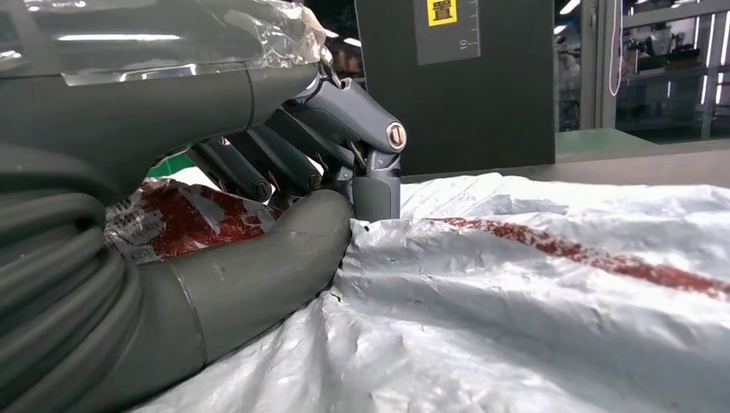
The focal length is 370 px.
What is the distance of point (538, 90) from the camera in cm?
28.4

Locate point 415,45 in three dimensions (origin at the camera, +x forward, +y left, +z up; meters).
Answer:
(0.299, -0.041, 0.132)

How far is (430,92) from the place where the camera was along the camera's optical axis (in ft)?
1.008

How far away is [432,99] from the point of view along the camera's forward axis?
1.012ft

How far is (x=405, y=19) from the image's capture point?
29.5cm

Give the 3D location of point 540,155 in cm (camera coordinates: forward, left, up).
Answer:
(29.9, -14.2, 4.3)

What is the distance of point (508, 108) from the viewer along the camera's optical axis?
294 millimetres

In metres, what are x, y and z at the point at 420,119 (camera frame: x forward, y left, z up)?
(0.317, -0.048, 0.076)

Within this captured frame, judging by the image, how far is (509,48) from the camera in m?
0.281

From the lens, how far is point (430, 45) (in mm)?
296

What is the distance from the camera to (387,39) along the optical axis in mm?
304

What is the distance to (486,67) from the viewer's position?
289 millimetres
